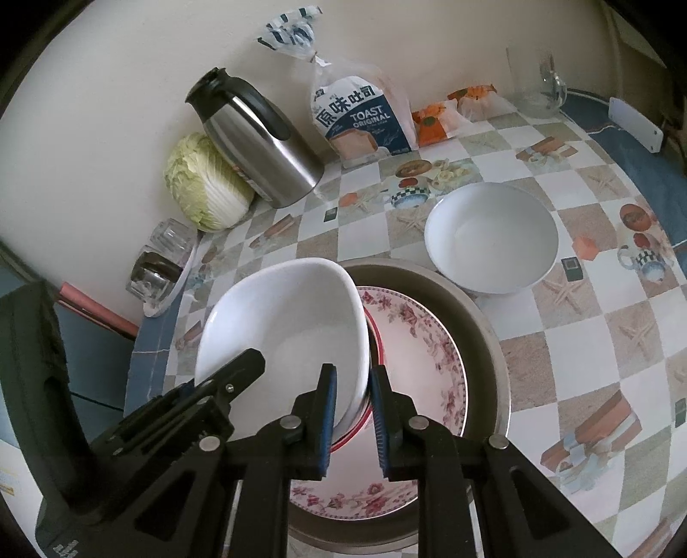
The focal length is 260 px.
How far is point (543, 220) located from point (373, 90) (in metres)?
0.260

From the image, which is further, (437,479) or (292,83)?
(292,83)

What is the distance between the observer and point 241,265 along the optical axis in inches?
16.63

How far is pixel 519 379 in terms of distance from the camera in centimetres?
17.3

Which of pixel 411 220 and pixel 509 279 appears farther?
pixel 411 220

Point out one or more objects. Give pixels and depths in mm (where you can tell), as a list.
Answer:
- red ring (380, 346)
- grey metal round basin (481, 339): 153 mm
- clear glass pitcher (535, 86)

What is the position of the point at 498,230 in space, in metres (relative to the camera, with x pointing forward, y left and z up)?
(0.204, -0.136, 0.065)

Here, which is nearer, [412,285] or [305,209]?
[412,285]

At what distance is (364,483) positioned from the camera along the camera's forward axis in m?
0.159

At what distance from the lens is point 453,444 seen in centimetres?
6.4

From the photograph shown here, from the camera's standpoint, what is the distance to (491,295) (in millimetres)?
163

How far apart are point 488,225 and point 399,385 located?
0.533 feet

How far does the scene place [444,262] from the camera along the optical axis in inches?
7.99

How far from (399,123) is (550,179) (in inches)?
8.51

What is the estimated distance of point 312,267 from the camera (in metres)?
0.144

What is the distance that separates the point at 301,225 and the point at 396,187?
15.4 cm

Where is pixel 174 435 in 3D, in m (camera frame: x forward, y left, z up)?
(0.074, 0.065, -0.050)

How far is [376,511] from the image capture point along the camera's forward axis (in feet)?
0.423
